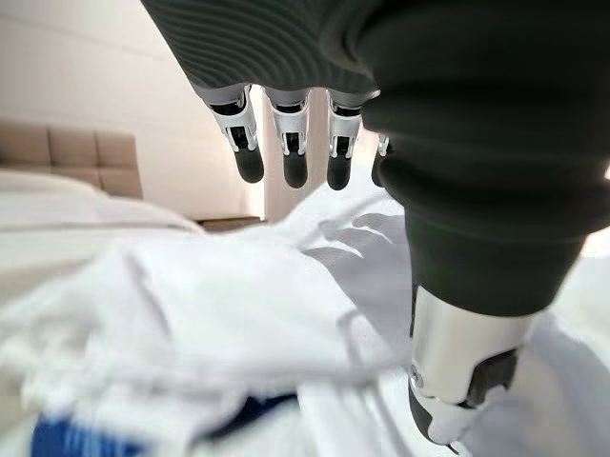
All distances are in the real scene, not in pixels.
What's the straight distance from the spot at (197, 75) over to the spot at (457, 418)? About 4.4 in.
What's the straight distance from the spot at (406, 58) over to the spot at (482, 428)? About 4.9 in.
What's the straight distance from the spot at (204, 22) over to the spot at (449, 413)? About 4.1 in.
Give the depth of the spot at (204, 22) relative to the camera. About 2.4 in.
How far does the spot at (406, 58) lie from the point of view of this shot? About 1.9 in.
